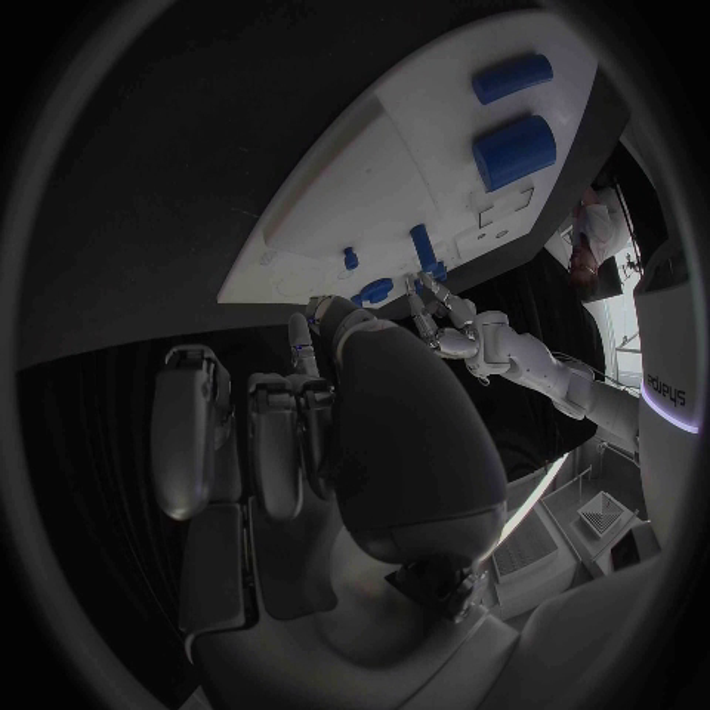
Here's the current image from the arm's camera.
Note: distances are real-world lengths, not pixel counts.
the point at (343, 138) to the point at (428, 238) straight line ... 4.8 inches
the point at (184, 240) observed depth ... 4.3 inches
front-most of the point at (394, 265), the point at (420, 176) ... The point at (420, 176)
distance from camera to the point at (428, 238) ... 6.9 inches
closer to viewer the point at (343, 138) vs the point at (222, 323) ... The point at (343, 138)
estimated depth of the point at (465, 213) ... 7.6 inches
